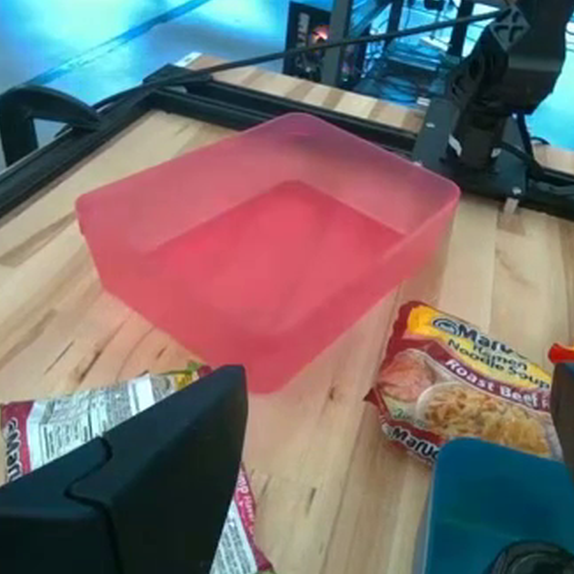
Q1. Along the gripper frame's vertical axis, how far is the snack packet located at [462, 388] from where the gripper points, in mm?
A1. 115 millimeters down.

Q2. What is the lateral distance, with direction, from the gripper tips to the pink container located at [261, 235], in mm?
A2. 96 millimeters left.

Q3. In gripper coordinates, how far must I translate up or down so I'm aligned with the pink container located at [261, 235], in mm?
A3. 70 millimeters down.

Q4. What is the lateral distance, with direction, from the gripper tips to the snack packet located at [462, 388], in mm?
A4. 51 millimeters right.

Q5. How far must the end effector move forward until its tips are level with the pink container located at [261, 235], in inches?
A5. 15.5 inches.

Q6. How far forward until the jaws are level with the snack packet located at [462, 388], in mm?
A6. 203 millimeters.

